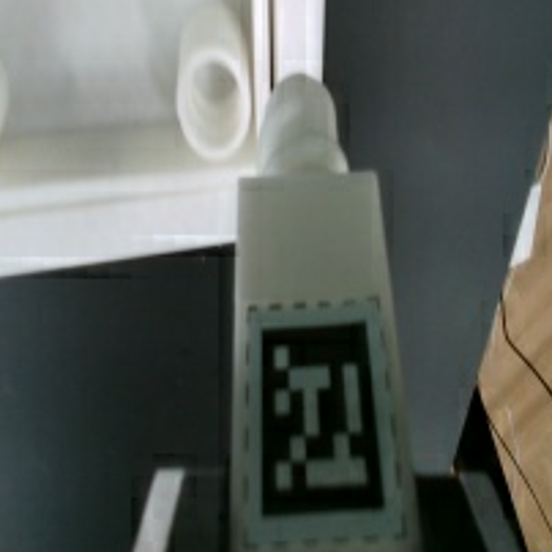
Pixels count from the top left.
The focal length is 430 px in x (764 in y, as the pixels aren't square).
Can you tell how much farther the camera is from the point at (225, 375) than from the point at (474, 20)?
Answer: The point at (225, 375) is 9.0 centimeters farther back.
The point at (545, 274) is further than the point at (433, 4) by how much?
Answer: That's about 143.9 centimeters.
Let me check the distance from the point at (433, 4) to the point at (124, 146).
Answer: 16.3 centimeters
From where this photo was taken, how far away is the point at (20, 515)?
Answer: The depth is 35.6 centimeters.
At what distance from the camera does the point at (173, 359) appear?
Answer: Somewhere near 30.5 centimeters.
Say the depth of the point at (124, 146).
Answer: I'd estimate 21.9 centimeters.
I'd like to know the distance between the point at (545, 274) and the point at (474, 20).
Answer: 171.7 centimeters
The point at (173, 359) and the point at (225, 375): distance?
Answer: Roughly 3.8 centimeters in a straight line.
